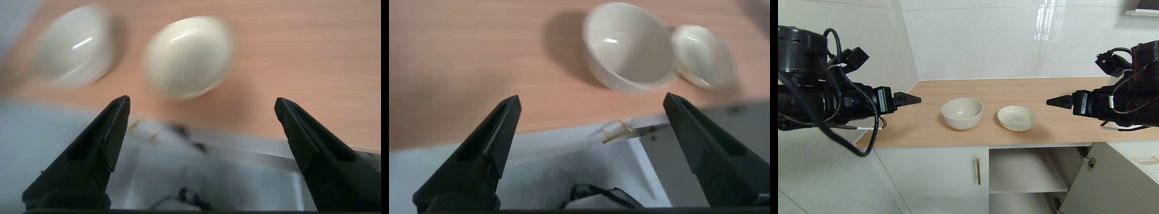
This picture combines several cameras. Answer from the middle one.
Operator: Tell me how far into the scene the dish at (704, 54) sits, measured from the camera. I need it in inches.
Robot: The dish at (704, 54) sits about 14.8 in away.
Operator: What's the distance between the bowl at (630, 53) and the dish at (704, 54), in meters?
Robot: roughly 0.176 m
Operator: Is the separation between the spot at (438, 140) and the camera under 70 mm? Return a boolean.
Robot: False
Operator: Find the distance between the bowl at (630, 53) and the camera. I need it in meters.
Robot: The depth is 0.308 m.
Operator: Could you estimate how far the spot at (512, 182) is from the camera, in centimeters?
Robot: 87.9 cm.
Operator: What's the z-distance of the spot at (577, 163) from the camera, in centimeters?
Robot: I'd estimate 99.3 cm.
